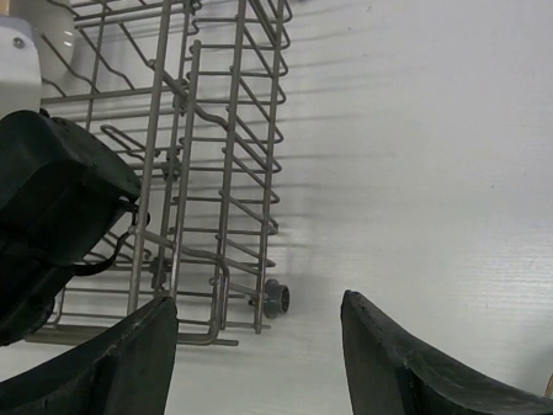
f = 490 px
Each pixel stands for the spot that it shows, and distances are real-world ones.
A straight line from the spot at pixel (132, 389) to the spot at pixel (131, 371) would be 4 mm long.
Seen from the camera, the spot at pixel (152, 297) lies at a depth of 473 mm.
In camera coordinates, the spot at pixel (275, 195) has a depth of 468 mm.
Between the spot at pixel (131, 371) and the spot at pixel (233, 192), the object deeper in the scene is the spot at pixel (233, 192).
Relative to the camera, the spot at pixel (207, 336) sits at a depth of 311 mm.
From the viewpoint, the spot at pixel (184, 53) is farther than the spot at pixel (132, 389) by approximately 420 mm.
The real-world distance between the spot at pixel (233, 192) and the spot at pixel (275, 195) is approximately 43 mm.
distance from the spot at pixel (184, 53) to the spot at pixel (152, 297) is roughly 254 mm
